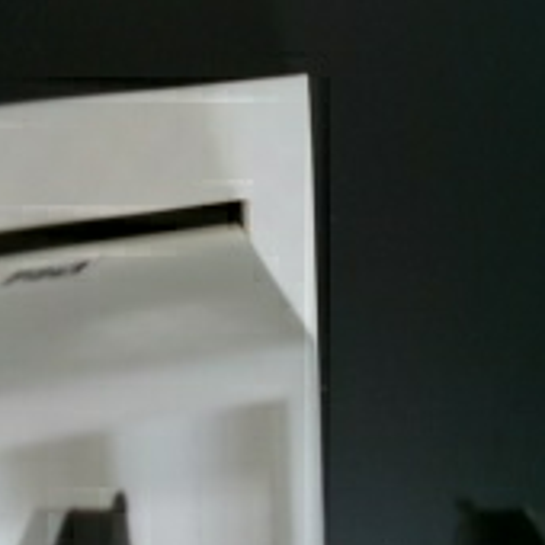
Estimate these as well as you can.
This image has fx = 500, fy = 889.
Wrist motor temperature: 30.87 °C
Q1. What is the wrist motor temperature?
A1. The wrist motor temperature is 30.87 °C.

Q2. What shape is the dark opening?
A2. Long, narrow slot

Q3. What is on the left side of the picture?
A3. A white box-like object

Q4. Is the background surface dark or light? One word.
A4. Dark

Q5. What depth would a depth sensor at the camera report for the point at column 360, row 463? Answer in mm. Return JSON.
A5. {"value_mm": 199}

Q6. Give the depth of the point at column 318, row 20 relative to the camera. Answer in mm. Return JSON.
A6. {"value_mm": 185}

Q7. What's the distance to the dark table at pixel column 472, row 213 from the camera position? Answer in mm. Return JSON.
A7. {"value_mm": 199}

